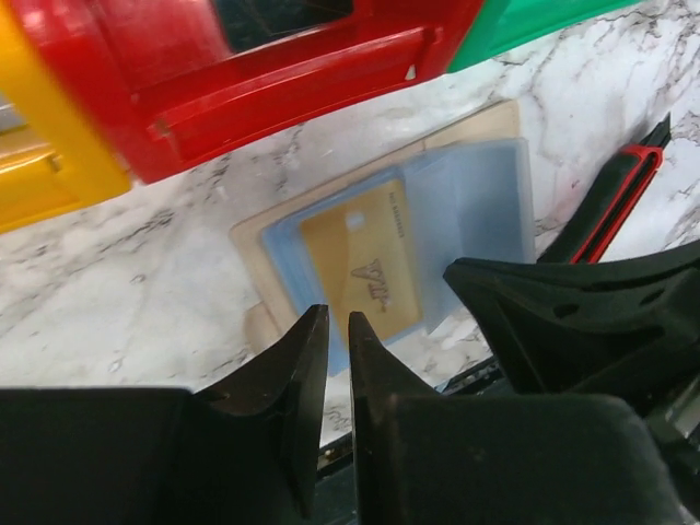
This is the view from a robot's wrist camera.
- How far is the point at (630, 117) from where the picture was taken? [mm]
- approx. 269 mm
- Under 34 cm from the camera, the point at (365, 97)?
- yes
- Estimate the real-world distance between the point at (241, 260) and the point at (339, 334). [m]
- approx. 0.066 m
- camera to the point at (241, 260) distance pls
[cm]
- approx. 19.7 cm
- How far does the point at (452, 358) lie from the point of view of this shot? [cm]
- approx. 28.9 cm
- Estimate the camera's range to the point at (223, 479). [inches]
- approx. 1.8 in
